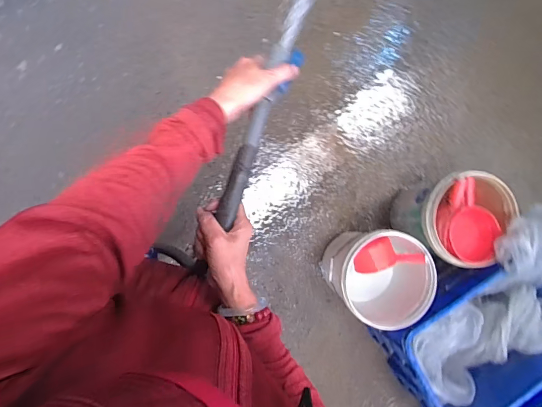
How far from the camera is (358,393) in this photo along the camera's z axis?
1.57 meters

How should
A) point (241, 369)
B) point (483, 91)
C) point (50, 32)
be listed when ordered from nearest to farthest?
point (241, 369) < point (50, 32) < point (483, 91)

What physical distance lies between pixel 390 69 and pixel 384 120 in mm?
235

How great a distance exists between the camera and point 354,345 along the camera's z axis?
1564mm

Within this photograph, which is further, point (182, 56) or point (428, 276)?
point (182, 56)

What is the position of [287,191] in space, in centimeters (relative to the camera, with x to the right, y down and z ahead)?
(6.8, -5.0, 149.8)

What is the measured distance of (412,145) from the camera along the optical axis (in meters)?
1.57

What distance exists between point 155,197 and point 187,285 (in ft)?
0.57

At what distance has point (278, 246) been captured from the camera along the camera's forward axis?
150.5 centimetres

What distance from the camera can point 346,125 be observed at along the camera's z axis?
153.2cm

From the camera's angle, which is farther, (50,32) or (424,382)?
(50,32)

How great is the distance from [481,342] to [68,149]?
1724 millimetres

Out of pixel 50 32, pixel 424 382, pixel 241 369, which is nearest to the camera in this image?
pixel 241 369

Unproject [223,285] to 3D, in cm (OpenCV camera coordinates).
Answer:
(-5.6, 9.6, 42.9)

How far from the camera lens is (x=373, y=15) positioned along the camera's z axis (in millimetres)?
1568

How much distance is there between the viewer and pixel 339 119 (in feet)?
5.01

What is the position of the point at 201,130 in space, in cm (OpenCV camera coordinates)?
(-7.4, -7.8, 38.9)

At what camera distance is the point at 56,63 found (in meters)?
1.36

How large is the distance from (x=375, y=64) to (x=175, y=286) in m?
1.41

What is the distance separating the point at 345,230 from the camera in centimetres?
156.2

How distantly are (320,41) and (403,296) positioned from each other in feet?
3.53

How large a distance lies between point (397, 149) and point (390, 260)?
54.7 cm
